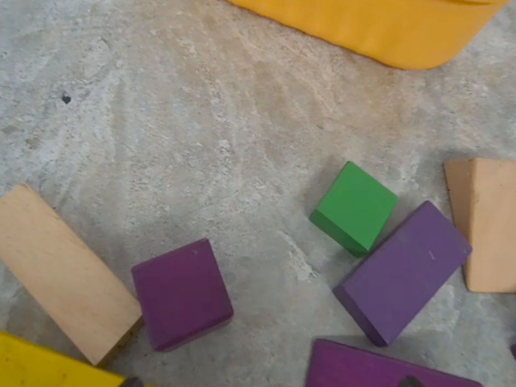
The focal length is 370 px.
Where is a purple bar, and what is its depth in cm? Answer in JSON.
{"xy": [355, 377], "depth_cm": 14.4}
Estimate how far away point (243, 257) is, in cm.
16.7
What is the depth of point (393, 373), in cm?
14.2
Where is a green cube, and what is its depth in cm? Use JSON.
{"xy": [352, 214], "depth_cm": 16.5}
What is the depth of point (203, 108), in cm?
19.3
